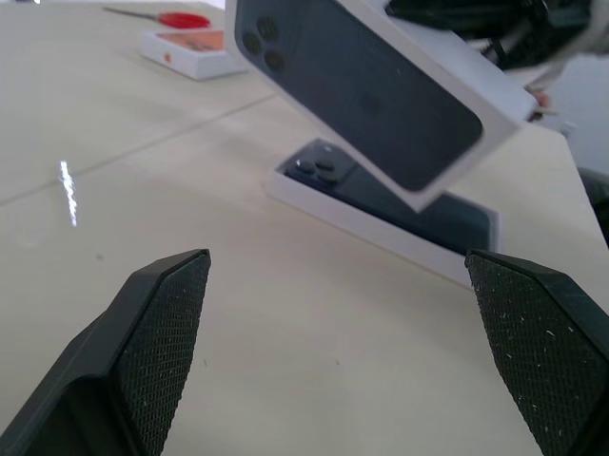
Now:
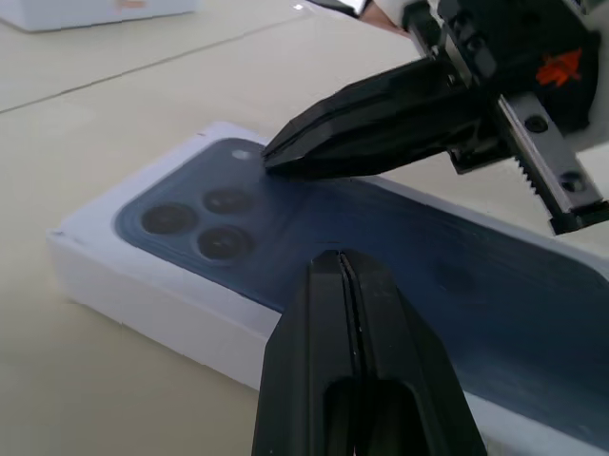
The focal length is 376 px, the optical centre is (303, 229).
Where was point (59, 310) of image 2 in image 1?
[262, 207]
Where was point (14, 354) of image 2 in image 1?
[250, 218]
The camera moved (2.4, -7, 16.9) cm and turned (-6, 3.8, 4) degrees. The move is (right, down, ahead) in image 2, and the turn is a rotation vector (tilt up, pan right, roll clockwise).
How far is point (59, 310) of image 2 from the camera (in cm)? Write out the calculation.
In image 1: (262, 207)
Lens distortion: small
Corrected for the turn = (262, 207) rotated by (6, -3.8, -4) degrees = (233, 171)
Disparity in x = 233 − 59 = 174 px
Pixels from centre = 233 − 303 = -70 px
Depth = (focal length × move right − pixels from centre × move ahead) ÷ disparity = (376 × 2.4 − (-70) × 16.9) ÷ 174 = (902.4 − (-1183)) ÷ 174 = 2085.4 ÷ 174 = 12.0 cm
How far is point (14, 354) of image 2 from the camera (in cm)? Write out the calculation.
In image 1: (250, 218)
Lens distortion: small
Corrected for the turn = (250, 218) rotated by (6, -3.8, -4) degrees = (222, 183)
Disparity in x = 222 − 14 = 208 px
Pixels from centre = 222 − 303 = -81 px
Depth = (focal length × move right − pixels from centre × move ahead) ÷ disparity = (376 × 2.4 − (-81) × 16.9) ÷ 208 = (902.4 − (-1368.9)) ÷ 208 = 2271.3 ÷ 208 = 10.9 cm
